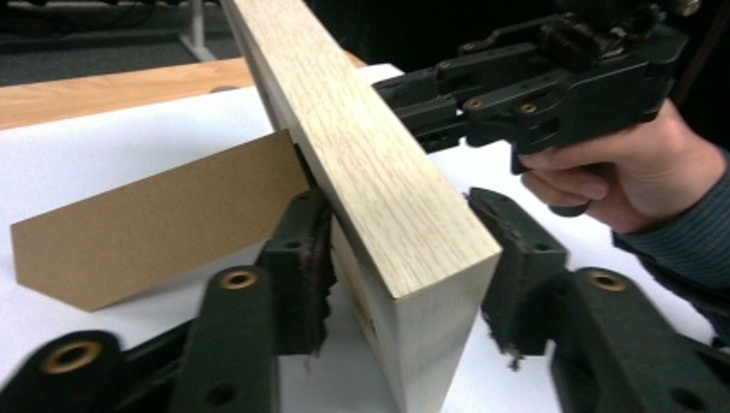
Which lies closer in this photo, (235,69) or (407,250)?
(407,250)

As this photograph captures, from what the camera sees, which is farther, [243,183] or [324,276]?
[243,183]

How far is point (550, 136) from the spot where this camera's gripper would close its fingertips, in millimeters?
86

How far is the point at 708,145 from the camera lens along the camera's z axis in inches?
6.91

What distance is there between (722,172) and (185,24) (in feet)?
7.07

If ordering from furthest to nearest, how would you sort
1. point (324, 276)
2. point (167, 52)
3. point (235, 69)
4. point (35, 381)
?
1. point (167, 52)
2. point (235, 69)
3. point (324, 276)
4. point (35, 381)

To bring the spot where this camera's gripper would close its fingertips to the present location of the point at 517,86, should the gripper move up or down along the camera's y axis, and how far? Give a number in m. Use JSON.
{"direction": "up", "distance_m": 0.054}

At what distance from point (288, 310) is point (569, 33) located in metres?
0.18

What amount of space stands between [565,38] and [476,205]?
0.13 metres

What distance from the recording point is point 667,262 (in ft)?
0.69

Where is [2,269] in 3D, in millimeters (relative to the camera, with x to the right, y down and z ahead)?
(-217, 37, 223)

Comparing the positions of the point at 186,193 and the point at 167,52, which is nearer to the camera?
the point at 186,193

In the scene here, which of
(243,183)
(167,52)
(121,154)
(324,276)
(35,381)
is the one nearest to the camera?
(35,381)

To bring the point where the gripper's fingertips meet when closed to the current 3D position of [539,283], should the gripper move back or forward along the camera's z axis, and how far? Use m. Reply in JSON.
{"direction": "back", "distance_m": 0.036}

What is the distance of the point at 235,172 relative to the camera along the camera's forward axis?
194mm

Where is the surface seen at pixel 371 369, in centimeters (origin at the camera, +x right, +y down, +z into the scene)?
(0.4, 10.2, 23.5)

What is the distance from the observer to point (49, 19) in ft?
5.03

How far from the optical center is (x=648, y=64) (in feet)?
0.47

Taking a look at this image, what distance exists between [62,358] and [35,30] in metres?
2.01

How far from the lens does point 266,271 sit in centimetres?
7.4

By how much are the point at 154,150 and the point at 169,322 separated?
168 mm

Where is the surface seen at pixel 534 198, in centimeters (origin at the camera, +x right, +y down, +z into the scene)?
(19.1, -0.9, 41.9)

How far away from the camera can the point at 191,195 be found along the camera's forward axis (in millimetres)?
196

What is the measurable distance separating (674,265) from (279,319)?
0.762ft

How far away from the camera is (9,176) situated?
26.8cm

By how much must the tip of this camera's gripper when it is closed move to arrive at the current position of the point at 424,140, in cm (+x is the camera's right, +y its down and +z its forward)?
(1.7, -3.3, 6.1)

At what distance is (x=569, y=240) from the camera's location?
1.248ft
